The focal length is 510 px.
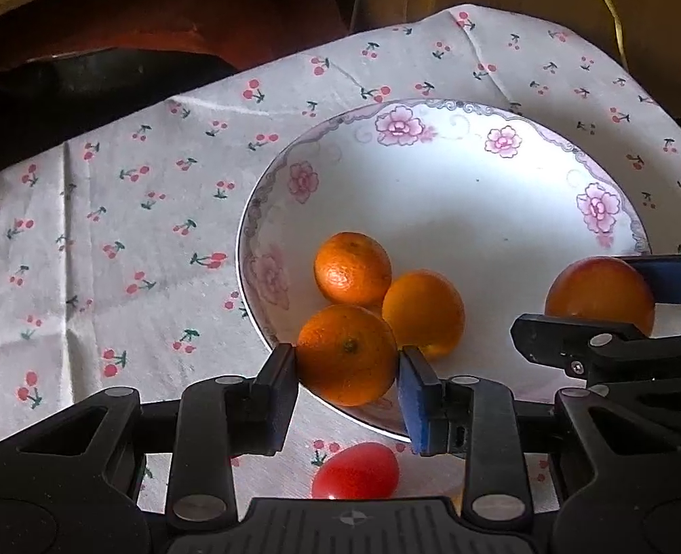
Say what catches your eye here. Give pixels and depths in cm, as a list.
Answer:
- cloth (34, 271): 23.0 cm
- cherry tomato (354, 470): 15.8 cm
- white plate (442, 189): 24.7 cm

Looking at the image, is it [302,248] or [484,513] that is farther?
[302,248]

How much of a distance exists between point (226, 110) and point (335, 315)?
0.651 feet

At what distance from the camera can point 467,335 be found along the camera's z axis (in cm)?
20.3

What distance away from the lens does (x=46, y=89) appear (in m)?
0.310

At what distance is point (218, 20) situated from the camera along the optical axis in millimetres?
310

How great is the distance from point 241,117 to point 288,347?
19.7 cm

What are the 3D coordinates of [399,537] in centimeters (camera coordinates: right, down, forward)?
(0.7, 3.3, 5.7)

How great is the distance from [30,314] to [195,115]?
0.510 feet

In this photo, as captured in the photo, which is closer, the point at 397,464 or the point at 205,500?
the point at 205,500

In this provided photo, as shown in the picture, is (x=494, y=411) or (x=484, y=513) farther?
(x=494, y=411)

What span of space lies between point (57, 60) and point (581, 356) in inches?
14.64

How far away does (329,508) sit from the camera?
6.3cm

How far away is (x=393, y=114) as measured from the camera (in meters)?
0.248

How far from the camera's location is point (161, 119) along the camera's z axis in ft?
0.947

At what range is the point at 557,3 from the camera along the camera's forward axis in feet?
1.080

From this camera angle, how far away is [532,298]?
21.2 centimetres

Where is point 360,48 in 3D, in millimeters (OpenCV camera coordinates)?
(12, -145, 299)
